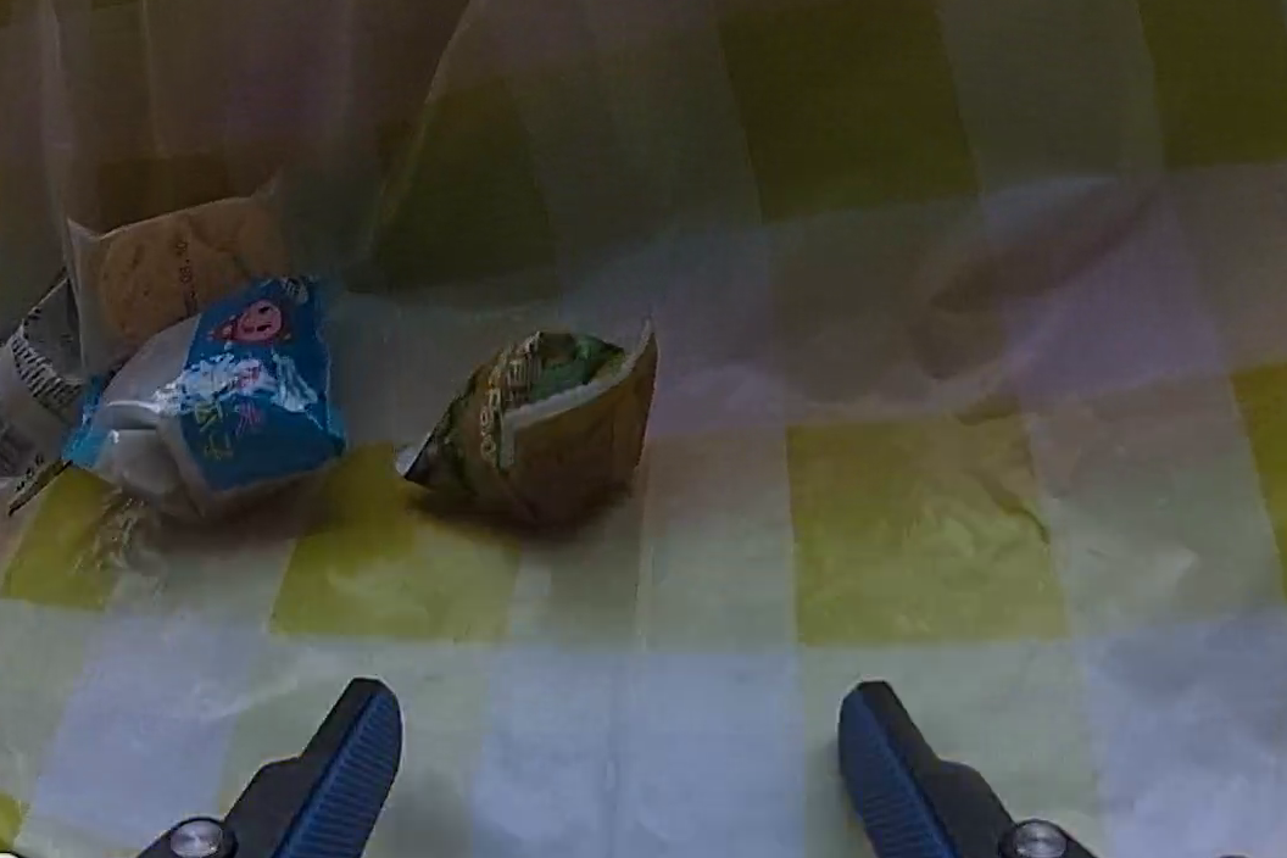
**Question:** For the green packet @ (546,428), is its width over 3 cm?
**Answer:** yep

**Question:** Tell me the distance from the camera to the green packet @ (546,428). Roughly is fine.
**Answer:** The green packet @ (546,428) sits about 14 cm away.

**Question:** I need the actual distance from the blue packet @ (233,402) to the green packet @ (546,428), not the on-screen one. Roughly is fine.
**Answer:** Approximately 7 cm.

